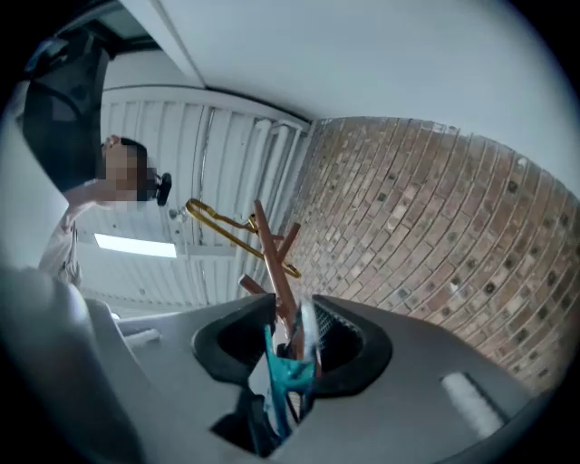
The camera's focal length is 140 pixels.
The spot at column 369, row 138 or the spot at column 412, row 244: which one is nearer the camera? the spot at column 412, row 244
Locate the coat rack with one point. column 270, row 245
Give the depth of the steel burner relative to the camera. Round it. There isn't a steel burner in this view.
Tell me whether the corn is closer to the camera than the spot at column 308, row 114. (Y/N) This photo doesn't show any corn.
